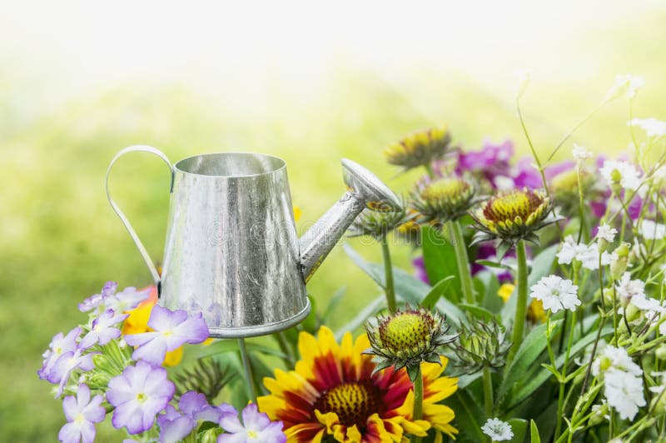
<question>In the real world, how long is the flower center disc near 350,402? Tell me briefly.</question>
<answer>close to 26 mm</answer>
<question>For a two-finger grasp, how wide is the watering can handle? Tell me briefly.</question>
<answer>I'd say 24 mm.</answer>
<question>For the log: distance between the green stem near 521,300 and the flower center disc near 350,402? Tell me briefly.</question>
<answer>Roughly 78 mm.</answer>
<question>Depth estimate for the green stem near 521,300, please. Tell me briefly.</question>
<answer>The camera is 422 mm from the green stem near 521,300.</answer>
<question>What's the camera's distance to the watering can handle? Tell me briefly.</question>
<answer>I'd estimate 416 mm.</answer>
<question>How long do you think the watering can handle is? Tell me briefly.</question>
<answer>It measures roughly 57 mm.</answer>
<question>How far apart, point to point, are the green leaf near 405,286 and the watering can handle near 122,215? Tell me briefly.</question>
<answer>About 143 mm apart.</answer>
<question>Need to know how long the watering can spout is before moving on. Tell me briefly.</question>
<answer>Roughly 45 mm at its longest.</answer>
